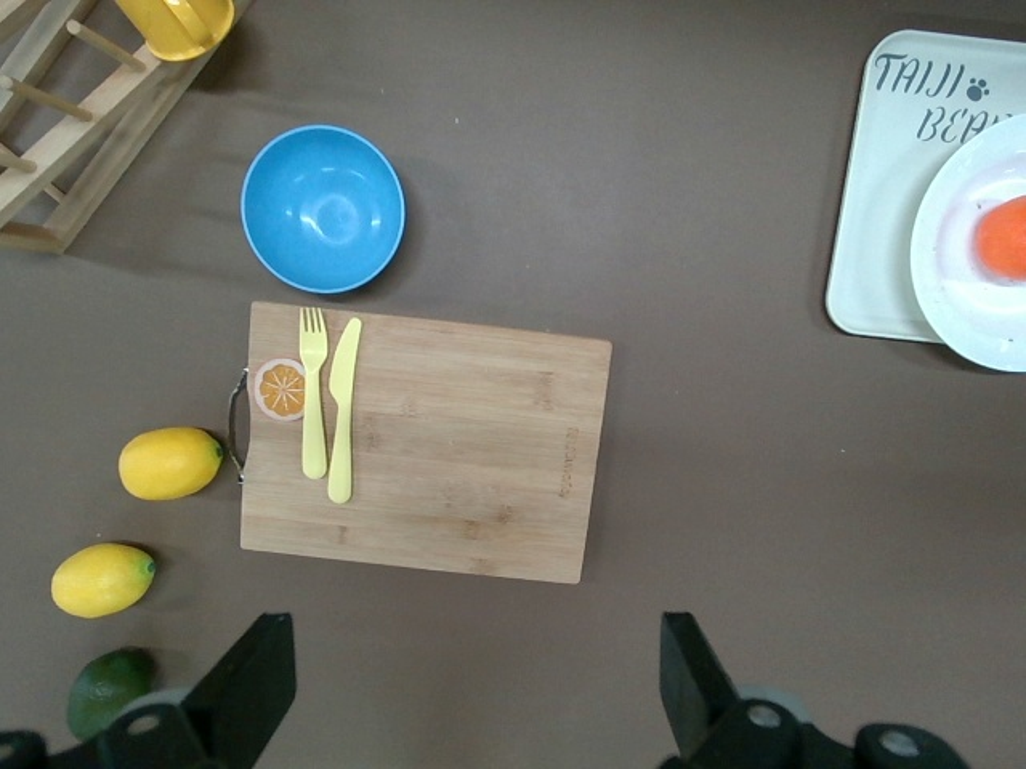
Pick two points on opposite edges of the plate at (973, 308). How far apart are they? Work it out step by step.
Physical span ≈ 19.4 cm
Edge pixels: (968, 143), (968, 358)
Apparent span = 358 − 143 = 215 px
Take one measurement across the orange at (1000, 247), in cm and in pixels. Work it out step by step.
Physical span ≈ 6.2 cm
Edge pixels: (1000, 204), (1000, 274)
Apparent span = 274 − 204 = 70 px
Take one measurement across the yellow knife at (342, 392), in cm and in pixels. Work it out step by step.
Physical span ≈ 16.6 cm
Edge pixels: (336, 502), (347, 324)
Apparent span = √((347 − 336)² + (502 − 324)²) = 178 px
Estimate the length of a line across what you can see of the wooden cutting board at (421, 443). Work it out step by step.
Physical span ≈ 32.1 cm
Edge pixels: (250, 425), (594, 462)
Apparent span = √((594 − 250)² + (462 − 425)²) = 346 px
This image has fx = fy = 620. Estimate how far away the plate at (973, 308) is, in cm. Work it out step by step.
Distance = focal length × physical span / apparent span = 620 × 19.4 / 215 = 55.9 cm
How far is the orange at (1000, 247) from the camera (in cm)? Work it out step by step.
Distance = focal length × physical span / apparent span = 620 × 6.2 / 70 = 54.9 cm
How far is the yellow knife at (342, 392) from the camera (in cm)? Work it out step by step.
Distance = focal length × physical span / apparent span = 620 × 16.6 / 178 = 57.8 cm
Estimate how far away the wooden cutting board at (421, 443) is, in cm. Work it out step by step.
Distance = focal length × physical span / apparent span = 620 × 32.1 / 346 = 57.5 cm
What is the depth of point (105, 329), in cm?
57.0
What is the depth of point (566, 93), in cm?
54.8
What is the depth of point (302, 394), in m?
0.565
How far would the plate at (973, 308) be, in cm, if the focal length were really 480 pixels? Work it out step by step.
Distance = focal length × physical span / apparent span = 480 × 19.4 / 215 = 43.3 cm
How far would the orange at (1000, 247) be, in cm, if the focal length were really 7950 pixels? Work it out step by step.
Distance = focal length × physical span / apparent span = 7950 × 6.2 / 70 = 704.1 cm
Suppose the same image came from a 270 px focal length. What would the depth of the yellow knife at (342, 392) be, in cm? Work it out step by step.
Distance = focal length × physical span / apparent span = 270 × 16.6 / 178 = 25.2 cm
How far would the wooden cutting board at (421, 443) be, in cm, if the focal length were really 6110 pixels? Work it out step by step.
Distance = focal length × physical span / apparent span = 6110 × 32.1 / 346 = 566.9 cm
